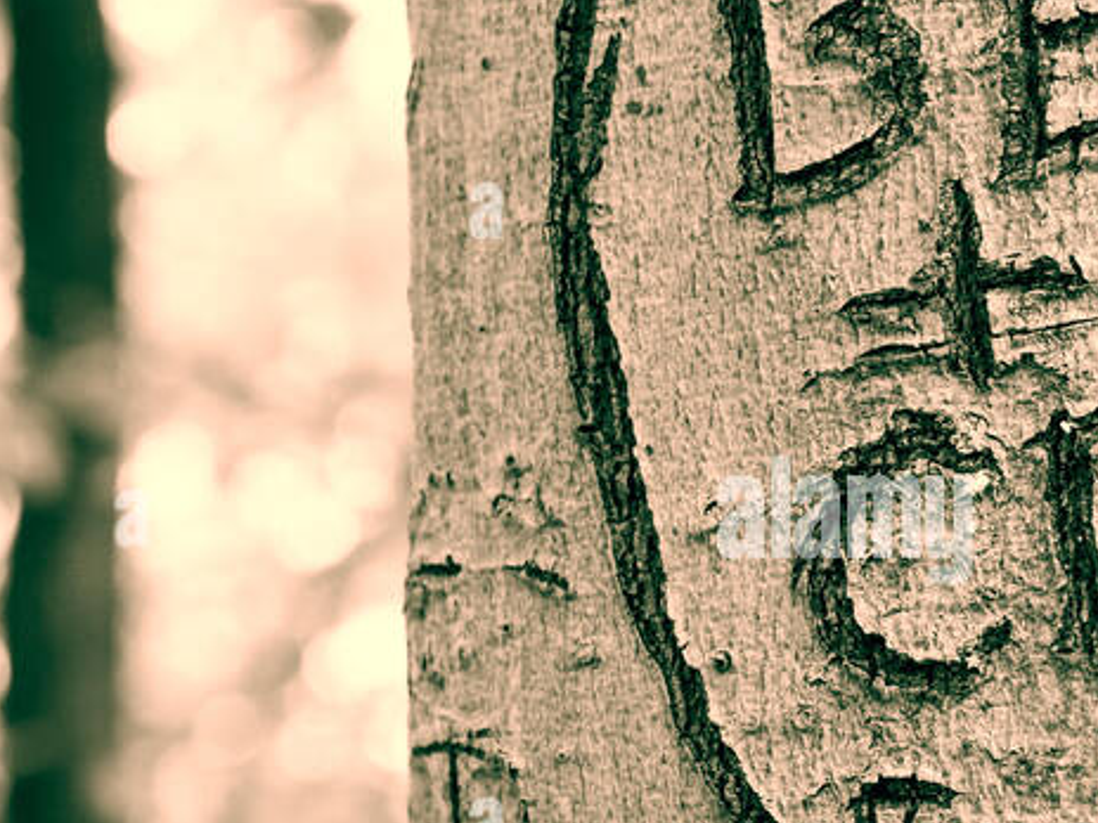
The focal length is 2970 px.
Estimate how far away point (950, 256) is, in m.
0.617
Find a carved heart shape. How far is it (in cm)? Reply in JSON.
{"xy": [1066, 384], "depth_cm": 61.2}
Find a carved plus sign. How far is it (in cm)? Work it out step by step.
Position in the image: (959, 294)
Opposite edges: (876, 351), (1051, 254)
Span in the image = sqrt((1051 - 876)**2 + (351 - 254)**2) = 200 px
Physical span ~ 4.1 cm
Distance = focal length * physical span / span in the image = 2970 * 4.1 / 200 = 60.9 cm
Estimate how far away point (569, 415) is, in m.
0.641
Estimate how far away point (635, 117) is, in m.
0.638
